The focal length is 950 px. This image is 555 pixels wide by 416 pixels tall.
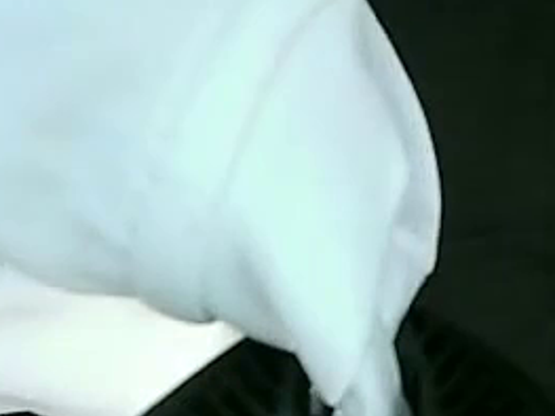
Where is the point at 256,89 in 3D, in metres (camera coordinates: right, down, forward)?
(-0.003, -0.015, 0.122)

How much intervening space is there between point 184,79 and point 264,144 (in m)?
0.013

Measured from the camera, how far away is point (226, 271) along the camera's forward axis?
12.2 cm

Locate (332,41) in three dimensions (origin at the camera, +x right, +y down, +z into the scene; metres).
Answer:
(0.007, -0.022, 0.123)

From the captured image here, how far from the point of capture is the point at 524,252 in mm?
173

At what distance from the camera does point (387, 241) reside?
121 mm

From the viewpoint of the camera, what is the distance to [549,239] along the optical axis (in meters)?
0.171

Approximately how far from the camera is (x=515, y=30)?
0.521 ft

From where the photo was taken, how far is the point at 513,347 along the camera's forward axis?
0.587 ft

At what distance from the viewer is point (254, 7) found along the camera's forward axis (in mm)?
123

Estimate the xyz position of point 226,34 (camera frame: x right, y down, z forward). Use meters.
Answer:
(-0.006, -0.022, 0.123)

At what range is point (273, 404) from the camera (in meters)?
0.112

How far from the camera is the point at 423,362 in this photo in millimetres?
117
